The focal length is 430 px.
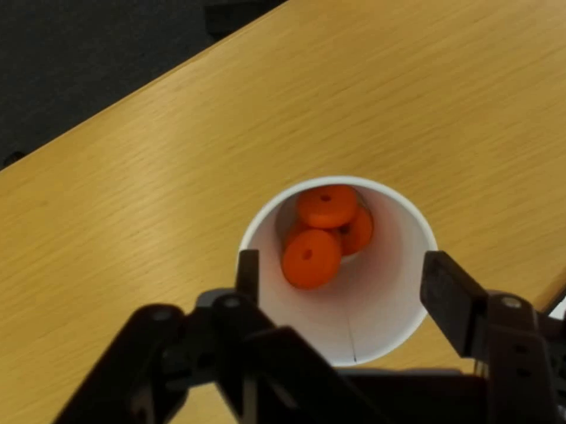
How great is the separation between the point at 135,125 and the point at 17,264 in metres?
0.142

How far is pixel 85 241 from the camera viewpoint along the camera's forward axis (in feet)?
1.018

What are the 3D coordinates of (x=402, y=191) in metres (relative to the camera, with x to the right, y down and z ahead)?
(0.079, -0.014, 0.291)

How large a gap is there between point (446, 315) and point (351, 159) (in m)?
0.157

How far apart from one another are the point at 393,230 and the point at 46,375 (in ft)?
0.955

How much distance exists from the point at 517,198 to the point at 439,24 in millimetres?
121

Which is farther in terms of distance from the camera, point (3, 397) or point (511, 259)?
point (3, 397)

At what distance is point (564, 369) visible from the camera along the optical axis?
0.117 metres

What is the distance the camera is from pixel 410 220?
19.9 centimetres

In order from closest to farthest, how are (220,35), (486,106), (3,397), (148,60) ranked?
(486,106) < (3,397) < (220,35) < (148,60)

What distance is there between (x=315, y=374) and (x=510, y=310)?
2.58 inches

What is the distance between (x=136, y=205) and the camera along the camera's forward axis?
303 mm

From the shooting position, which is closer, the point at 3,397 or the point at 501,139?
the point at 501,139

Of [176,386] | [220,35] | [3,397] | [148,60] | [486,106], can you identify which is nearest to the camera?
[176,386]

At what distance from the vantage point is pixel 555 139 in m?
0.280

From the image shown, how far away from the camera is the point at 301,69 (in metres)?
0.281

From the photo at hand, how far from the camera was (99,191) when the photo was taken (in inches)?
11.92

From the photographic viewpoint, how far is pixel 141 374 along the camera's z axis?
9.1cm

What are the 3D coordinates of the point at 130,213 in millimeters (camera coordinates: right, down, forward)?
(-109, 1, 305)

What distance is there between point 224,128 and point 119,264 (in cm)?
12.7

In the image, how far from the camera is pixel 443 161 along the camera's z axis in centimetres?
28.6

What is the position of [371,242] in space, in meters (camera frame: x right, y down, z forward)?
(0.056, 0.019, 0.275)
